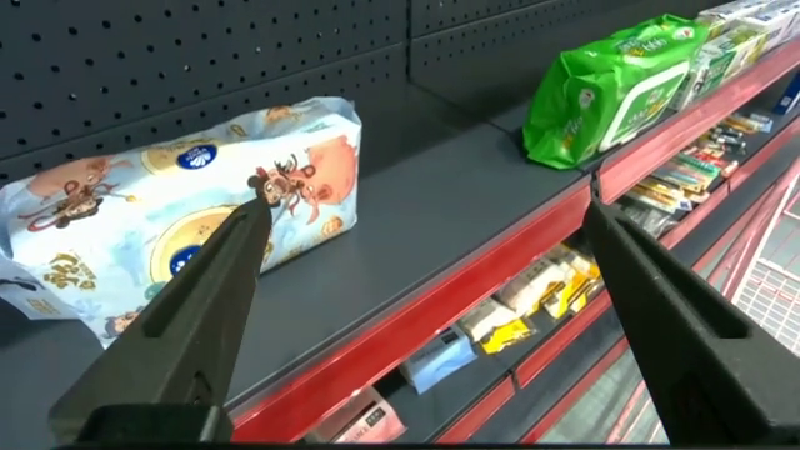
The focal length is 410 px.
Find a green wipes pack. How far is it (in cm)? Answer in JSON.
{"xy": [613, 80], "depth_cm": 35.0}
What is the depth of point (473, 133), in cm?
47.9
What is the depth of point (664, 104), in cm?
43.9
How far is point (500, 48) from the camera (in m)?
0.680
